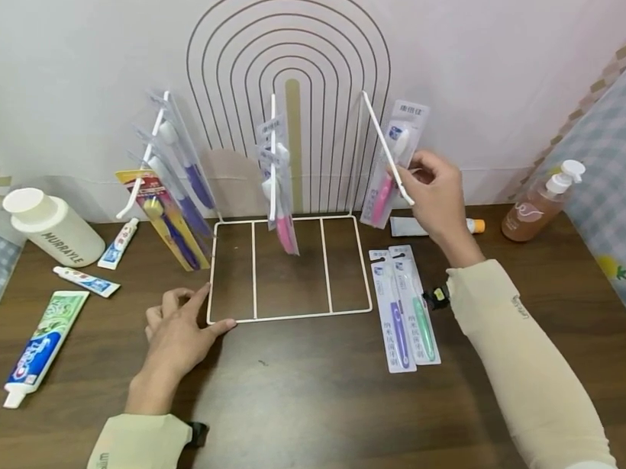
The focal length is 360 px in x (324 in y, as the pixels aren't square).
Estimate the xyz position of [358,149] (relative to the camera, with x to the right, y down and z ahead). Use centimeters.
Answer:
(6.9, -14.2, 54.9)

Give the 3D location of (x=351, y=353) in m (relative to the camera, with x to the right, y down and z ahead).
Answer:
(0.059, 0.197, 0.540)

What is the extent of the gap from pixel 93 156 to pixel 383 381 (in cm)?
54.5

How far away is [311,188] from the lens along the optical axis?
635 mm

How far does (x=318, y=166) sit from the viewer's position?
58.3 cm

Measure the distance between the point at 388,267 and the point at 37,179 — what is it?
580 mm

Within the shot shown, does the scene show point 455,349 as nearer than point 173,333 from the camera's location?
No

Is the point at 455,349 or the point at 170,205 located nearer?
the point at 170,205

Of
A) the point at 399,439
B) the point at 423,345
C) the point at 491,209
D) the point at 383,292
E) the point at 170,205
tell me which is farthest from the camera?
the point at 491,209

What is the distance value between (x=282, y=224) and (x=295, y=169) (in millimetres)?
149

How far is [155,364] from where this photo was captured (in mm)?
443

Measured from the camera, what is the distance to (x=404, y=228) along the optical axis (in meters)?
0.669

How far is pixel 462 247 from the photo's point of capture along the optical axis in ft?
1.344

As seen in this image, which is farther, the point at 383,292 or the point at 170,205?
the point at 383,292

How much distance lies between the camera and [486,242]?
683mm

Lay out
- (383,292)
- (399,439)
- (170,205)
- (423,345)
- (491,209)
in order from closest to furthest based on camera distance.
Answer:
(170,205), (399,439), (423,345), (383,292), (491,209)

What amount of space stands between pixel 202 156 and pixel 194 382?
1.178ft

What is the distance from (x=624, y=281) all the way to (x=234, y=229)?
70.2 cm

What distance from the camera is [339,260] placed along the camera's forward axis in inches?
25.04

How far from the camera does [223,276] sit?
61.8cm

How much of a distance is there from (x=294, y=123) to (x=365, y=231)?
262mm

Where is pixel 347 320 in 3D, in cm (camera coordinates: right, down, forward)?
(5.6, 15.2, 57.3)

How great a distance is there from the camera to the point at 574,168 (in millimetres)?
515
